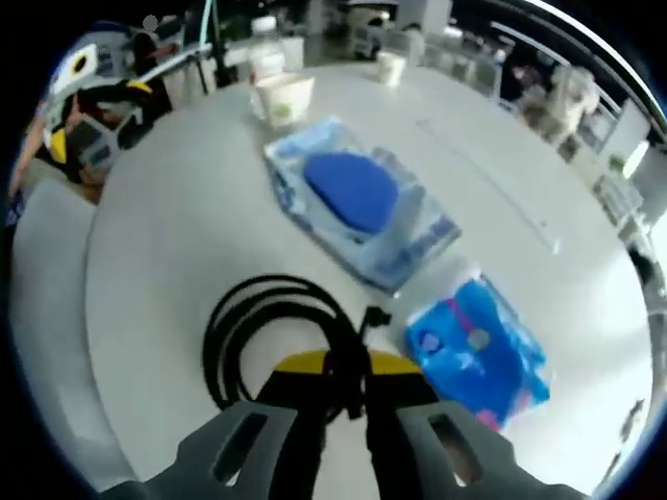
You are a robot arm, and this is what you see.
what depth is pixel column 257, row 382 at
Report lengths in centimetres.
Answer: 12.7 centimetres.
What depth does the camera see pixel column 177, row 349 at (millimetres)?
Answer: 130 millimetres.
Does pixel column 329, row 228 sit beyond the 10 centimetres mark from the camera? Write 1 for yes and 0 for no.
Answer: 1
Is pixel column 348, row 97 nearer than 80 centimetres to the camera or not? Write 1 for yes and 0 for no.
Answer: 1
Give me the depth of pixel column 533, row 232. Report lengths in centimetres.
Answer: 21.6 centimetres.
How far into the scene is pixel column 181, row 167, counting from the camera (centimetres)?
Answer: 23.4 centimetres.
